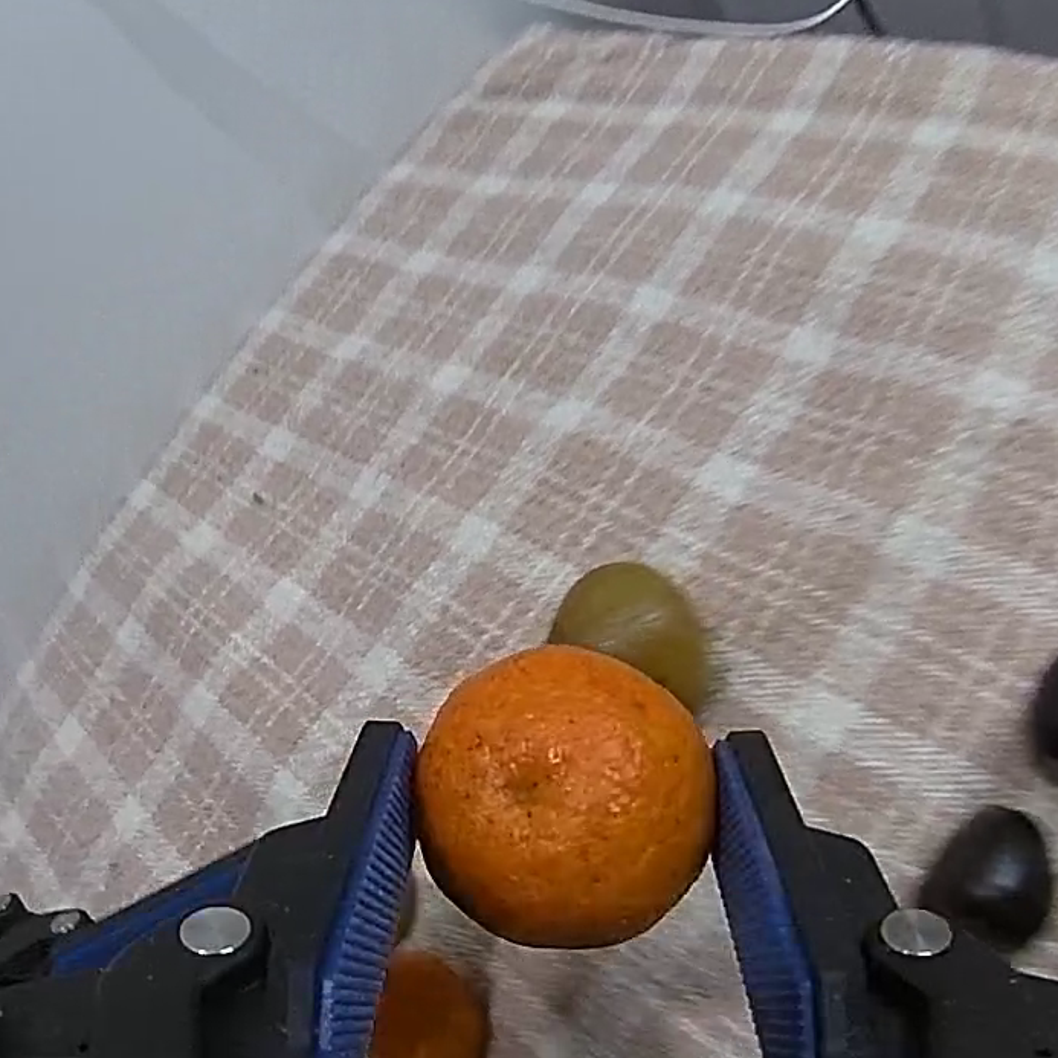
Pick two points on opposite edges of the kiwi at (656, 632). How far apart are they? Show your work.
Real span ~ 2.9 cm
Edge pixels: (569, 589), (709, 659)
Apparent span = sqrt((709 - 569)**2 + (659 - 589)**2) = 157 px
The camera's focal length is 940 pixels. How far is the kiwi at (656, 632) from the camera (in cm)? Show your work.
Distance = focal length * real span / apparent span = 940 * 2.9 / 157 = 17.4 cm
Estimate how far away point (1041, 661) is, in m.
0.152
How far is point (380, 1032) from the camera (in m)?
0.153
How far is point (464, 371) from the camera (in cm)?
26.7
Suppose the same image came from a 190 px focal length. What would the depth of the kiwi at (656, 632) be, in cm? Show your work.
Distance = focal length * real span / apparent span = 190 * 2.9 / 157 = 3.5 cm
